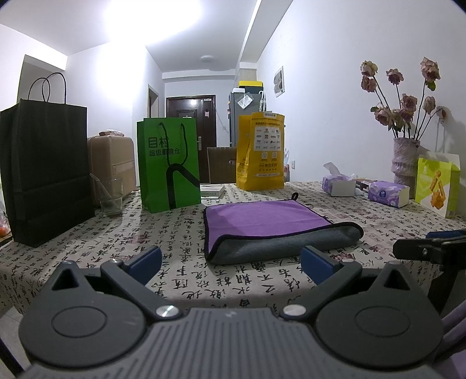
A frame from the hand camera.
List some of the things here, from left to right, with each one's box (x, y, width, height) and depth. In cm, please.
- beige suitcase: [87, 136, 50, 70]; 59.2 cm
- clear glass cup: [95, 177, 28, 39]; 56.3 cm
- green paper bag: [137, 118, 64, 95]; 59.6 cm
- purple cloth mat: [206, 200, 125, 52]; 52.3 cm
- brown chair: [207, 147, 29, 37]; 158.0 cm
- gray refrigerator: [229, 93, 32, 54]; 331.4 cm
- yellow paper bag: [236, 112, 48, 79]; 80.8 cm
- dried pink rose: [361, 75, 16, 17]; 64.8 cm
- dried pink rose: [361, 61, 17, 16]; 62.7 cm
- purple tissue pack: [368, 181, 41, 27]; 55.8 cm
- dried pink rose: [375, 107, 17, 19]; 57.8 cm
- dried pink rose: [386, 69, 18, 16]; 49.0 cm
- white vase: [391, 137, 29, 62]; 62.6 cm
- dried pink rose: [399, 108, 15, 14]; 55.0 cm

